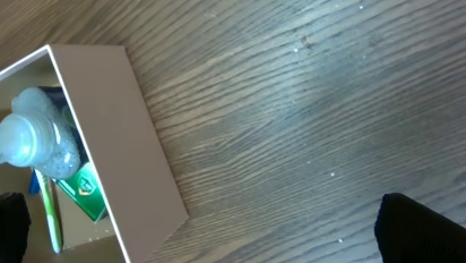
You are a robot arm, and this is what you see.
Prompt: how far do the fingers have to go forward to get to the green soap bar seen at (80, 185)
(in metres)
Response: The green soap bar seen at (80, 185) lies ahead of the gripper tips, along the gripper axis, by 0.22 m.

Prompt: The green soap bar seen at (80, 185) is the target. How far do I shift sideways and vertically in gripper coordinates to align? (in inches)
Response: The sideways and vertical offset from the gripper's axis to the green soap bar seen at (80, 185) is 5 in left and 7 in down.

